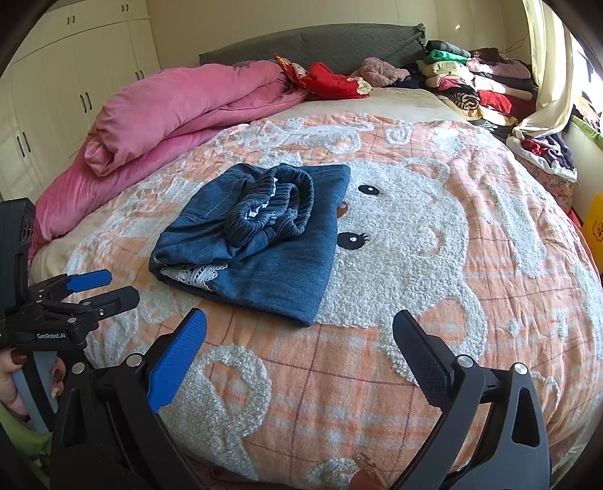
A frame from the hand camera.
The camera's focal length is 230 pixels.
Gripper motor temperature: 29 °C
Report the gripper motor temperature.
The gripper motor temperature is 29 °C.
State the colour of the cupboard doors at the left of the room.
The cupboard doors are cream-white.
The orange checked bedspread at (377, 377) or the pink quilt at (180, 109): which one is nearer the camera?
the orange checked bedspread
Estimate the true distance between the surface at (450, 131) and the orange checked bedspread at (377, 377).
61.0cm
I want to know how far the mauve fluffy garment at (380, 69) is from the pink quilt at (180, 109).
142.1cm
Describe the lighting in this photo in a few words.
Bright and fairly even
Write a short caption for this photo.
Folded denim on a bed
